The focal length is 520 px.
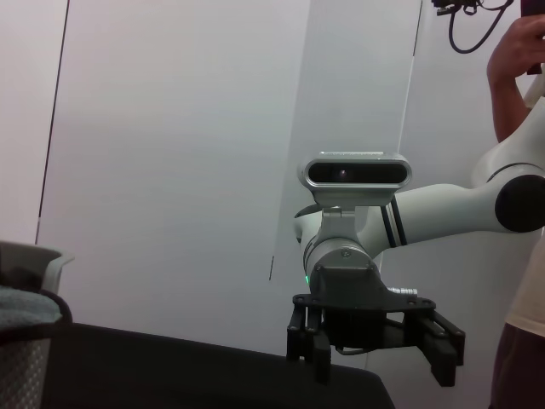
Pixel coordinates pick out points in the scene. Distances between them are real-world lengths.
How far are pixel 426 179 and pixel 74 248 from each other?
61.8 cm

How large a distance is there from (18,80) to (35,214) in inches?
8.82

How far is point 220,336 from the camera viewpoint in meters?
0.917

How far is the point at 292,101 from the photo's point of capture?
0.893 meters

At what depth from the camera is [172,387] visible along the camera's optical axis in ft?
2.253

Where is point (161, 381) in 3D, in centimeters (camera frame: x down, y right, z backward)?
(23.2, -14.0, -69.5)

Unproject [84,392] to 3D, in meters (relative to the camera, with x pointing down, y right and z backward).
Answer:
(0.233, -0.229, -0.658)

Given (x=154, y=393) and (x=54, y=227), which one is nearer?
(x=154, y=393)

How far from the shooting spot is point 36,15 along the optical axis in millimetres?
790

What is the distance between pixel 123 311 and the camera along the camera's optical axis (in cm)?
90.6

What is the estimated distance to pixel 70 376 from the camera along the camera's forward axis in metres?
0.683

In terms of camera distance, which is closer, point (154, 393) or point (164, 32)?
point (154, 393)

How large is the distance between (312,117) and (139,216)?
0.345 metres

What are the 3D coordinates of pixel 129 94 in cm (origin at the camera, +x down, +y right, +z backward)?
(-19.1, -23.1, -88.0)

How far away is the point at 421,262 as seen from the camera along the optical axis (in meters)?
0.945

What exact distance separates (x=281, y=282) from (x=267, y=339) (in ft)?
0.343

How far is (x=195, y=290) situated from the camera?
2.979 feet

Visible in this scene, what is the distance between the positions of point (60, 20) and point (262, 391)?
65.8 cm

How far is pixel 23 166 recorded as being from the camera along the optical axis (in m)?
0.816

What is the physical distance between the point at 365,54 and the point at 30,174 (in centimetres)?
59.0

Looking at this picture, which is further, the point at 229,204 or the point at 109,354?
the point at 229,204
